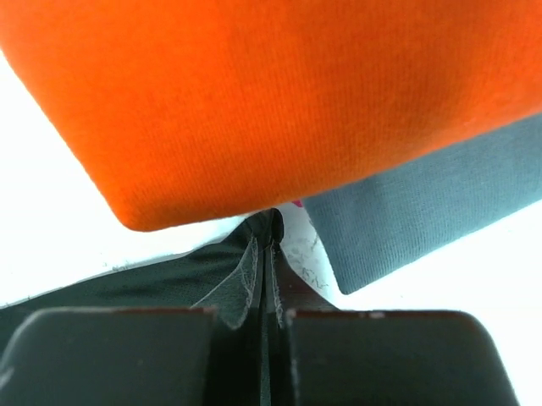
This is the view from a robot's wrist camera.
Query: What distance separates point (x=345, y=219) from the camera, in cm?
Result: ~9 cm
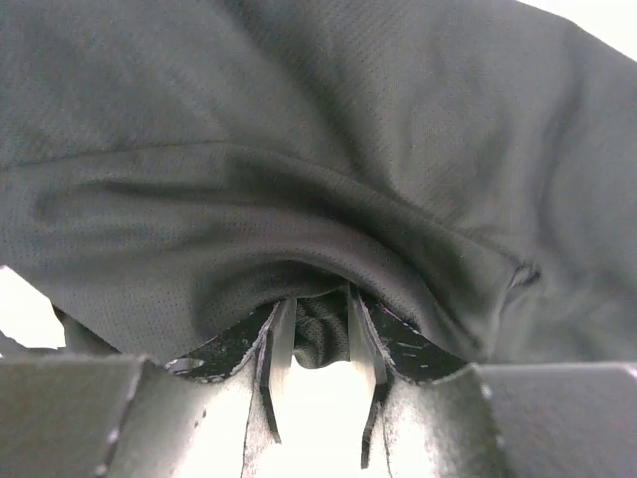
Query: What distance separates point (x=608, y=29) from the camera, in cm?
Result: ~14 cm
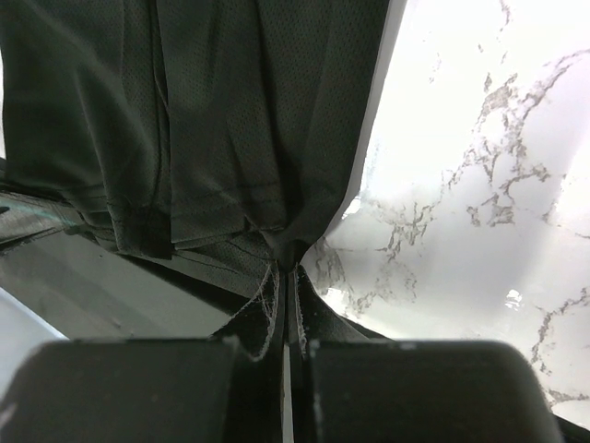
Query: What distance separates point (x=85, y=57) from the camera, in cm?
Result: ~16 cm
